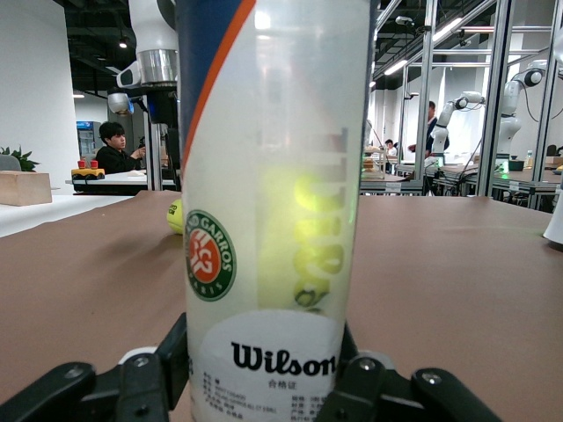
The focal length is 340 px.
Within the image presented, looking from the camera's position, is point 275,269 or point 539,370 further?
point 539,370

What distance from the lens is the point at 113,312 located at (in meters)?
0.324

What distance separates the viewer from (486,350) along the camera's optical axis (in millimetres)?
268

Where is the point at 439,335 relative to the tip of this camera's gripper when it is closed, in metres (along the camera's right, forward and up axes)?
(0.143, 0.126, -0.041)

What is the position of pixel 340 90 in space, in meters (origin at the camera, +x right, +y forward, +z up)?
(0.015, 0.092, 0.034)

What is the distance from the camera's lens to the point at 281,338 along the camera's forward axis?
0.101 meters

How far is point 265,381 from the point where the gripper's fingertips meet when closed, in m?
0.062

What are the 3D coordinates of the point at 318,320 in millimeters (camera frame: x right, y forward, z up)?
(10, 103, -32)

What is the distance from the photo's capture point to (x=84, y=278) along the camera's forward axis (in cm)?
41.0

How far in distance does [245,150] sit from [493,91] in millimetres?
1407

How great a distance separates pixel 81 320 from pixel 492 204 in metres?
1.106

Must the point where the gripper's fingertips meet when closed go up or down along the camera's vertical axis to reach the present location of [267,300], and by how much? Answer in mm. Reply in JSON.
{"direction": "up", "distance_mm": 37}

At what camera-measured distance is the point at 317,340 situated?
0.104 m

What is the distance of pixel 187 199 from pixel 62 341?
0.250 metres

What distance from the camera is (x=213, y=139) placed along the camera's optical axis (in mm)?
94

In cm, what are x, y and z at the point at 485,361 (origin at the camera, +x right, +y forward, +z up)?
(15.0, 25.3, -11.0)

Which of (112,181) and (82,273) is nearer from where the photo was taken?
(82,273)

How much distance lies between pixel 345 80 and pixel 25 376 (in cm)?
28.1

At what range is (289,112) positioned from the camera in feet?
0.292

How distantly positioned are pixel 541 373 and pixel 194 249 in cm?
26.9

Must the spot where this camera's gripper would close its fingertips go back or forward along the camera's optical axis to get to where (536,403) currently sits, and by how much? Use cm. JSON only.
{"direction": "forward", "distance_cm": 4.7}

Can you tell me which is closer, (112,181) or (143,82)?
(143,82)

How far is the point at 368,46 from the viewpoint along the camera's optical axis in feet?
0.310

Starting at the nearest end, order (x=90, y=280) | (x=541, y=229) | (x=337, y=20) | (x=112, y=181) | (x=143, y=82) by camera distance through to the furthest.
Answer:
(x=337, y=20), (x=90, y=280), (x=143, y=82), (x=541, y=229), (x=112, y=181)

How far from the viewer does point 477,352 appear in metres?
0.264

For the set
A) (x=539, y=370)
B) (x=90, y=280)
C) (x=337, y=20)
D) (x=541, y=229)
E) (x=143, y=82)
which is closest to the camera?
(x=337, y=20)

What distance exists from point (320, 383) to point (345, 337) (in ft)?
0.106
